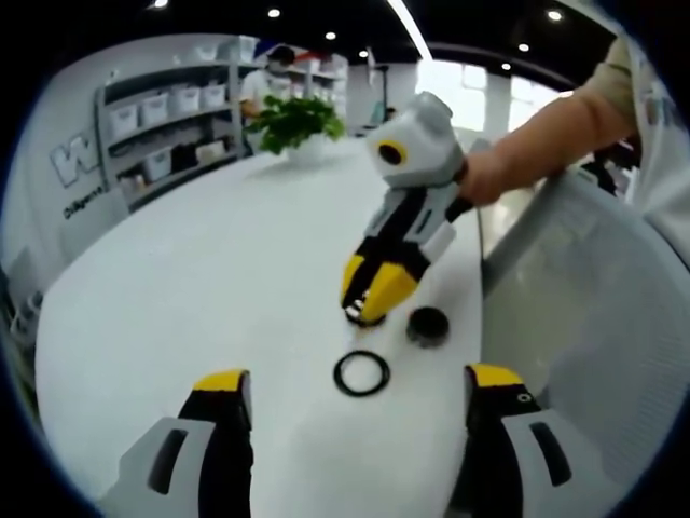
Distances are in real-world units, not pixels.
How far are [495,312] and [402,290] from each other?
18.1cm

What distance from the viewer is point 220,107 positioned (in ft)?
4.944

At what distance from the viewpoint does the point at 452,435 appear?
0.441 ft

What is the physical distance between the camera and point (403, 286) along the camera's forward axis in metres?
0.170

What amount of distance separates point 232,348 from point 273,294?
8.6cm

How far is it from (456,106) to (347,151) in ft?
13.932

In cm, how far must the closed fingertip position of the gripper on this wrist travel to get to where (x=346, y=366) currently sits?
8.5

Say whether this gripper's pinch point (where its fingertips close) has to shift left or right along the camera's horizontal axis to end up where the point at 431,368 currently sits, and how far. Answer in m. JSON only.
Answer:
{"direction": "right", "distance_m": 0.069}

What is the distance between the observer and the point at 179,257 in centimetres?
34.0

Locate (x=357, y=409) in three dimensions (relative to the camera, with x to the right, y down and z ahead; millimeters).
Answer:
(4, 117, 161)

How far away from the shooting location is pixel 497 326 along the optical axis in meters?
0.242

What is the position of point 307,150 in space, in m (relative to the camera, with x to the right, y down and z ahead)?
(-0.161, -0.414, 0.744)

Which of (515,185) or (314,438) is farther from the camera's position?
(515,185)

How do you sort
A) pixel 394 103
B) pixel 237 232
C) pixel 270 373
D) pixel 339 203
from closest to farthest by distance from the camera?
pixel 270 373 < pixel 237 232 < pixel 339 203 < pixel 394 103

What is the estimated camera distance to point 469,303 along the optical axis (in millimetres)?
248

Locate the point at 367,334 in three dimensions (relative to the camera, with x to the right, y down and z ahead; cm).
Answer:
(1.4, 6.8, 22.3)

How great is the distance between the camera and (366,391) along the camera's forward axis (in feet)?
0.560

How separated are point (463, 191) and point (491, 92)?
17.164 ft

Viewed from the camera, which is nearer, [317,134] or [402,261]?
[402,261]

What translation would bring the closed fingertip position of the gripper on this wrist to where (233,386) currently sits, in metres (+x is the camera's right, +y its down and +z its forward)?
(-0.056, -0.005, -0.034)

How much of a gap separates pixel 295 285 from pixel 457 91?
17.063 ft

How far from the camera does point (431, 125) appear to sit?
0.155 meters

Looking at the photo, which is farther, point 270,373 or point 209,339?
point 209,339

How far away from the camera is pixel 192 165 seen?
1.624 meters

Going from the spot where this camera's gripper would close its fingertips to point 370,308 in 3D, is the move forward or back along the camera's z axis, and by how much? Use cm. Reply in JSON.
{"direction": "forward", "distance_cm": 5.7}

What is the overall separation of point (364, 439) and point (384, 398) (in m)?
0.040

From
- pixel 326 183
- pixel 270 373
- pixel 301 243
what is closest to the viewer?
pixel 270 373
